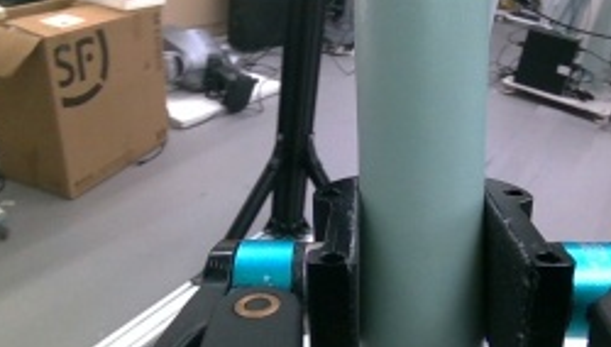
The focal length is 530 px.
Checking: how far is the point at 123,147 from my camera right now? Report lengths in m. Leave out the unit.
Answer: 1.97
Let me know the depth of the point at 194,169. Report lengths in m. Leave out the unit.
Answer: 2.06
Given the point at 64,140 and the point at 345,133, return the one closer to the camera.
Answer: point at 64,140
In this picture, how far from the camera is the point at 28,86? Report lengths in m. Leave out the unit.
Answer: 1.64
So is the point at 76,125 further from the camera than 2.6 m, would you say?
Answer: No.
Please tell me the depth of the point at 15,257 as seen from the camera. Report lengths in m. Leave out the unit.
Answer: 1.54
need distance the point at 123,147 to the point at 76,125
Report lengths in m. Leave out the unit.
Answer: 0.25
